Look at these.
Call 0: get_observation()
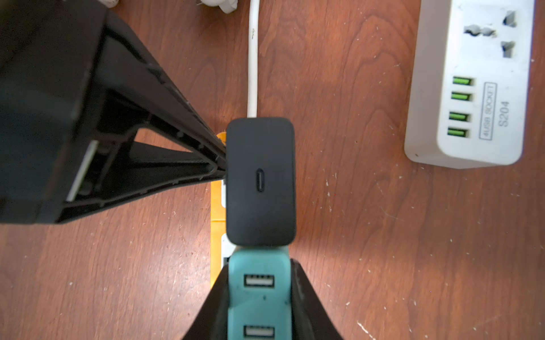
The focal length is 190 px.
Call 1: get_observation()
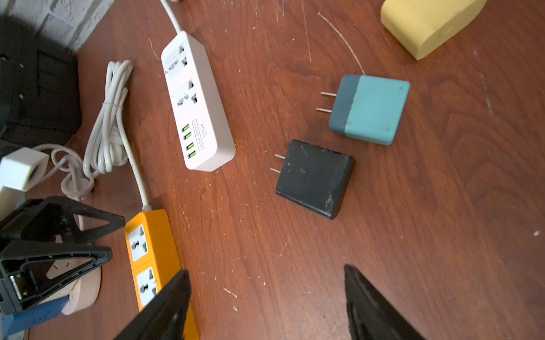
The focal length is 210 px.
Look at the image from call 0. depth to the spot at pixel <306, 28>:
0.162 m.
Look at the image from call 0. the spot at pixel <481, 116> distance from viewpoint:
0.119 m.
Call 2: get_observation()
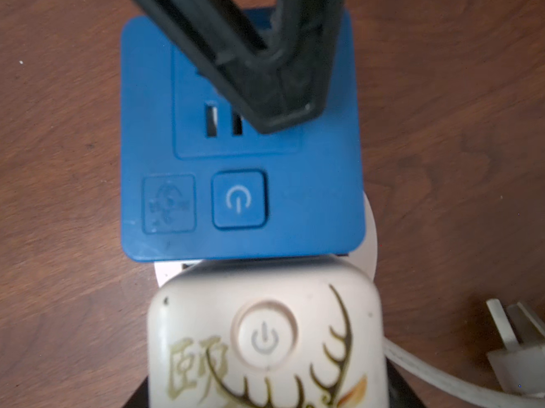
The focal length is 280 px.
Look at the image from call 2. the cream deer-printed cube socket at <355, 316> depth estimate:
0.061 m.
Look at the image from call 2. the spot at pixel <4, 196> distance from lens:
0.158 m.
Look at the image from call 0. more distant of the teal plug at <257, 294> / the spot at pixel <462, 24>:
The spot at pixel <462, 24>.
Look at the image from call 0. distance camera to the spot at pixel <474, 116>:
0.119 m.
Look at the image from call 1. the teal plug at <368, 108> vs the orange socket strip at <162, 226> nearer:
The teal plug.
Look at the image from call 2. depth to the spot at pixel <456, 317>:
0.141 m.
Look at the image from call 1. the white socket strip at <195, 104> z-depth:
0.221 m.
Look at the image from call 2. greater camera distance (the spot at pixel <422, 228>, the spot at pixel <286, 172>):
The spot at pixel <422, 228>.
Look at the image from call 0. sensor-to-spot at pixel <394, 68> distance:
0.155 m.
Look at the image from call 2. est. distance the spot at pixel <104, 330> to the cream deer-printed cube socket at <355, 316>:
0.147 m.
